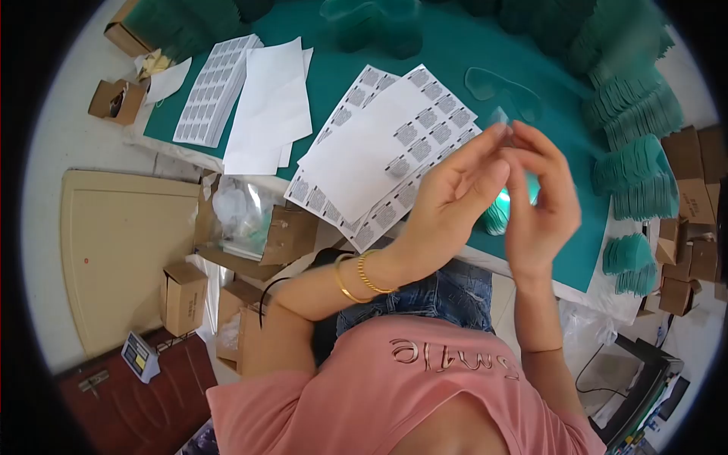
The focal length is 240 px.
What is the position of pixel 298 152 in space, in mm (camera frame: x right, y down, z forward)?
(-131, -125, 349)

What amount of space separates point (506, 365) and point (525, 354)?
140 mm

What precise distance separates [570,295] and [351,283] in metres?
0.409

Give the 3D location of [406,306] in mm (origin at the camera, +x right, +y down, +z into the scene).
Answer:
(46, 126, 373)

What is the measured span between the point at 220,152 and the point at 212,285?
3.448 feet

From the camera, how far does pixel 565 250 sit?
12.58 inches

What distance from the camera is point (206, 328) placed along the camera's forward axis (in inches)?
42.21

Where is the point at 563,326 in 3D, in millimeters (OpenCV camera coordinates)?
(910, 477, 811)

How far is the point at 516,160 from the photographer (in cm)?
14.8

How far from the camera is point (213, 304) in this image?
3.428ft

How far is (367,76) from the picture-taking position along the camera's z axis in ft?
1.037

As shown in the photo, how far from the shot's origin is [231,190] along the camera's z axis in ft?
2.383

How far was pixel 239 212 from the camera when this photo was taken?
771mm

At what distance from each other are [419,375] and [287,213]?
0.659 metres

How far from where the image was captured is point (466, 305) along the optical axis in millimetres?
428

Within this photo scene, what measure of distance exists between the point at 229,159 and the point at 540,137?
465 mm

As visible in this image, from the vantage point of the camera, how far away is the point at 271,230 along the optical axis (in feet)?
2.238
